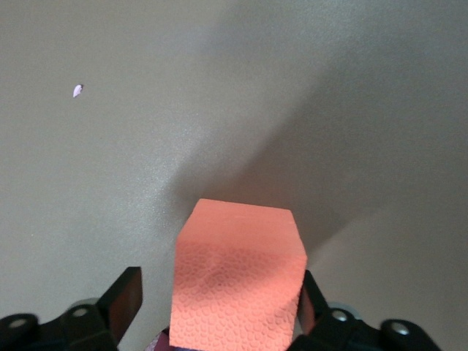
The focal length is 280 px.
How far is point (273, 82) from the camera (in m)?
0.169
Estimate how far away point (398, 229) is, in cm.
18.4
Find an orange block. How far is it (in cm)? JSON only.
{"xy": [241, 259], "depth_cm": 12.8}
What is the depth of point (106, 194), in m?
0.192
